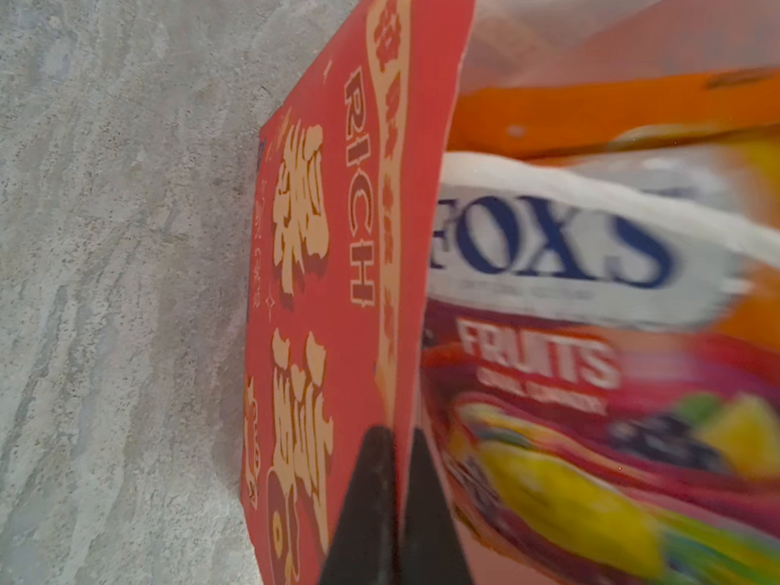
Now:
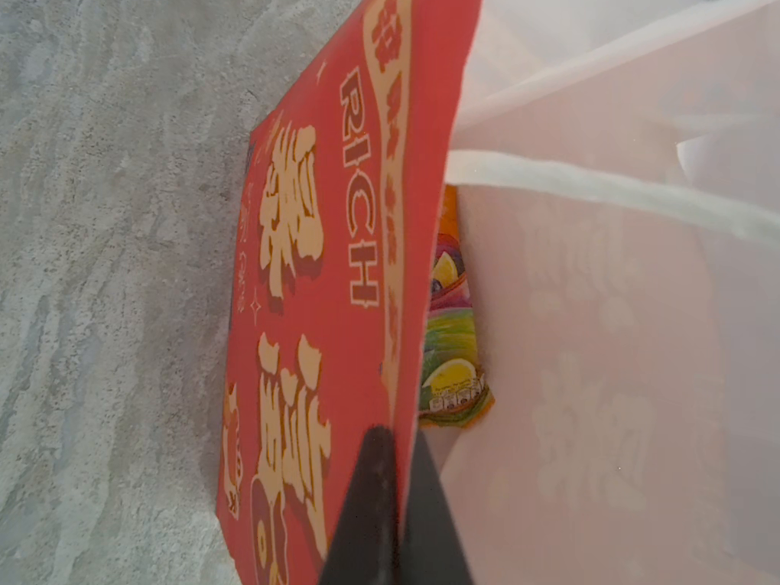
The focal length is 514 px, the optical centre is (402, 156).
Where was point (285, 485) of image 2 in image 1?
[297, 479]
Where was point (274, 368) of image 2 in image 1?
[285, 364]
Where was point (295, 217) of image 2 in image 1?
[304, 215]
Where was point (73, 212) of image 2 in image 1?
[91, 204]
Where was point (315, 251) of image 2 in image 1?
[321, 250]
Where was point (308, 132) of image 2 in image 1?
[316, 131]
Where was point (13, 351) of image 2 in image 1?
[32, 339]
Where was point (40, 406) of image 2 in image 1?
[58, 393]
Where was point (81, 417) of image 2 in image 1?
[97, 404]
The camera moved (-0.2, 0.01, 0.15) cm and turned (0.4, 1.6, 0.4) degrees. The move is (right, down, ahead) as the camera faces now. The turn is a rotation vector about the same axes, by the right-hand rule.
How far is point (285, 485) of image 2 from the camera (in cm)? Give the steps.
Same point in image 1: (297, 479)
Lens distortion: small, but non-square pixels can throw off triangulation
Depth by eye ≈ 14.3 cm
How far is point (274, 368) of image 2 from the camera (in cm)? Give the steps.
Same point in image 1: (285, 364)
Lens distortion: small, but non-square pixels can throw off triangulation
Depth by eye ≈ 16.9 cm
